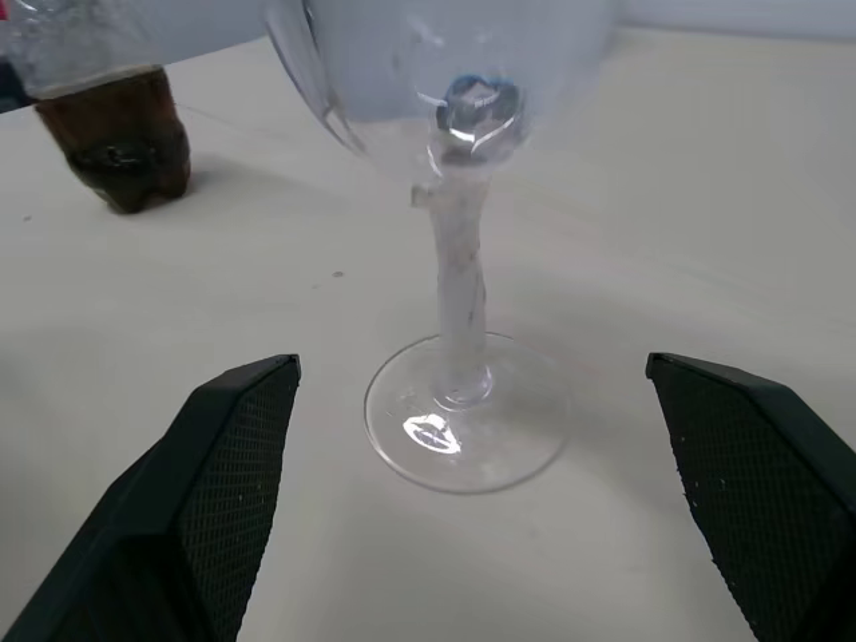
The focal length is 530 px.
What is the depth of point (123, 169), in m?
0.307
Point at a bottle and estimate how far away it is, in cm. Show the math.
Pixel: (94, 79)
Opposite edges: (44, 123), (159, 65)
Size in pixels = sqrt((159 - 44)^2 + (123 - 65)^2) = 129 px
Real size: about 7.1 cm
Depth = focal length * real size / size in pixels = 530 * 7.1 / 129 = 29.2 cm
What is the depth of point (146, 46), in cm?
30.6
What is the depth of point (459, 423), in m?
0.184
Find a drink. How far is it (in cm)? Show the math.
Pixel: (114, 123)
Opposite edges: (67, 158), (179, 121)
Size in pixels = sqrt((179 - 67)^2 + (158 - 121)^2) = 118 px
Real size: about 6.6 cm
Depth = focal length * real size / size in pixels = 530 * 6.6 / 118 = 29.6 cm
